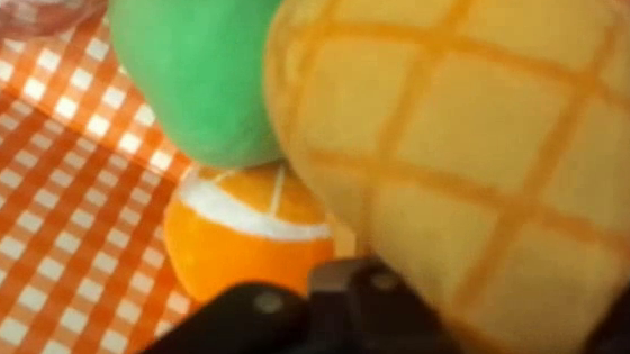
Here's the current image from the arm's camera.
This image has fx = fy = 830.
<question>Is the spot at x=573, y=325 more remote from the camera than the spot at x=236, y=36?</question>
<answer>No</answer>
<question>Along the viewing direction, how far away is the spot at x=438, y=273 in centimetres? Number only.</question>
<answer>12.5</answer>
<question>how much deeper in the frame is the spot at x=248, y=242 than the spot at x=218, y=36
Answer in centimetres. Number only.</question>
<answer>2.5</answer>
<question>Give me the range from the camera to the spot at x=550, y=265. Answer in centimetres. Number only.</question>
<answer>12.3</answer>
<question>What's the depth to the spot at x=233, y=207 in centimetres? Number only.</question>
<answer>19.4</answer>
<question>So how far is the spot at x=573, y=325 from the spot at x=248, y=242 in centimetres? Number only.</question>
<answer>8.9</answer>
